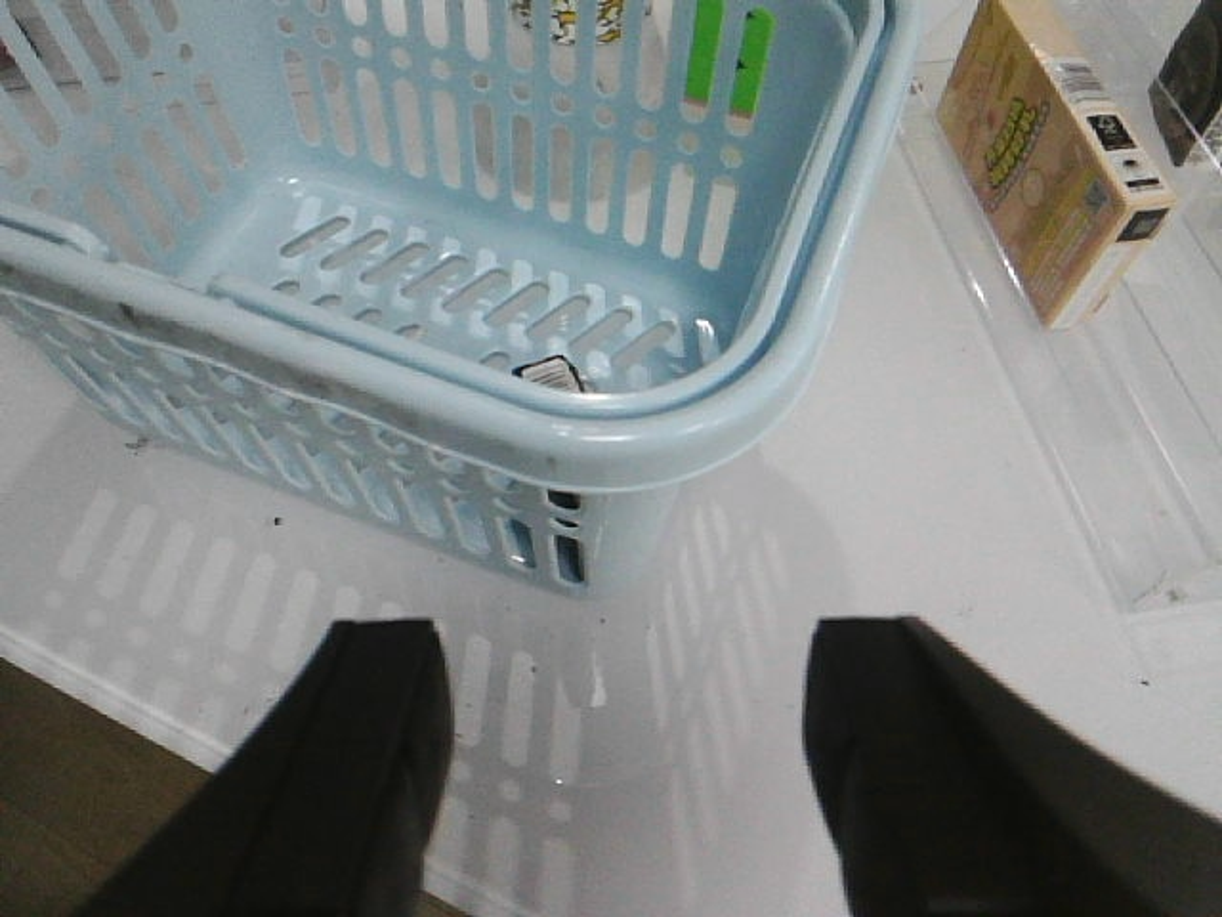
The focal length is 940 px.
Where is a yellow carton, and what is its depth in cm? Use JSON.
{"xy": [1075, 199], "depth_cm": 42.1}
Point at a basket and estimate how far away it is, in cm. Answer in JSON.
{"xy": [451, 272], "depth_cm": 46.2}
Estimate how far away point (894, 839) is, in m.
0.079
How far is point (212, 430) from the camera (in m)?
0.351
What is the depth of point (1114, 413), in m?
0.441
